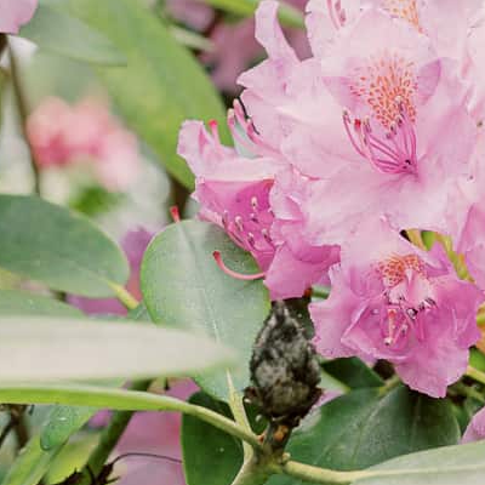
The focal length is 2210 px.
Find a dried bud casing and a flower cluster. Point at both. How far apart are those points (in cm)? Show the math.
Dried bud casing: at (285, 365), depth: about 48.2 cm
Flower cluster: at (479, 195), depth: about 50.3 cm
Difference in the image plane: about 5.6 cm
Depth difference = 50.3 - 48.2 = 2.1 cm
Distance = sqrt(difference in the image plane^2 + depth difference^2) = sqrt(5.6^2 + 2.1^2) = 6.0 cm
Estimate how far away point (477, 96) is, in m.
0.513
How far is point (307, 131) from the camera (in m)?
0.517
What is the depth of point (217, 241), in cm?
55.5
